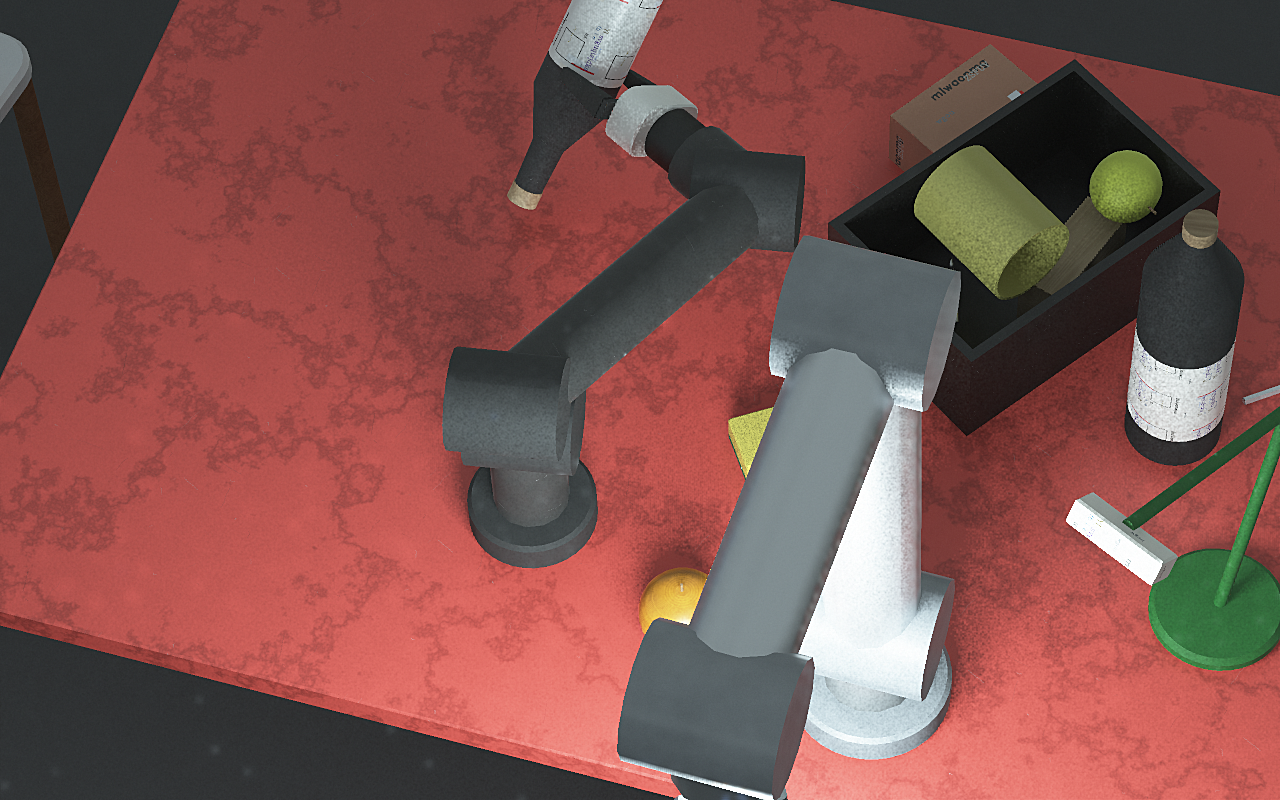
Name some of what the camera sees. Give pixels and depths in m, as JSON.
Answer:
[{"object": "mug", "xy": [991, 222], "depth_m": 3.550}]

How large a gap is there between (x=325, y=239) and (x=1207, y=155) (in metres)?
0.848

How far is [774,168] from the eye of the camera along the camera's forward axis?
354.7 cm

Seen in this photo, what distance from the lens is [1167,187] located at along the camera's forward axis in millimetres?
3674

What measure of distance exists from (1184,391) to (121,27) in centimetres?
189.9

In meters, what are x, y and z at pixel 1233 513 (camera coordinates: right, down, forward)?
(0.535, 0.102, 3.561)

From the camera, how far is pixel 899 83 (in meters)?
3.849

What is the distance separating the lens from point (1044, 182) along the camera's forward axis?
377.3cm

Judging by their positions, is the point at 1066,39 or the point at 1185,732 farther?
the point at 1066,39

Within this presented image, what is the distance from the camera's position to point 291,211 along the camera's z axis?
12.427ft

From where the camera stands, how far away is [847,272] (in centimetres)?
289.4

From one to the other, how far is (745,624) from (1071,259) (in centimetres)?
90.9

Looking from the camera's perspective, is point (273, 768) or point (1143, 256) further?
point (273, 768)

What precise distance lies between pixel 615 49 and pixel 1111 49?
1.373 m

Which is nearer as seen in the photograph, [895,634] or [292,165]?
[895,634]

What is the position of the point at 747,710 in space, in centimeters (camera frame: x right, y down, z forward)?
(7.7, 22.1, 281.5)

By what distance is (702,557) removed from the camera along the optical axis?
3554 millimetres

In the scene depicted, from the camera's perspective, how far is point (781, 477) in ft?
9.412
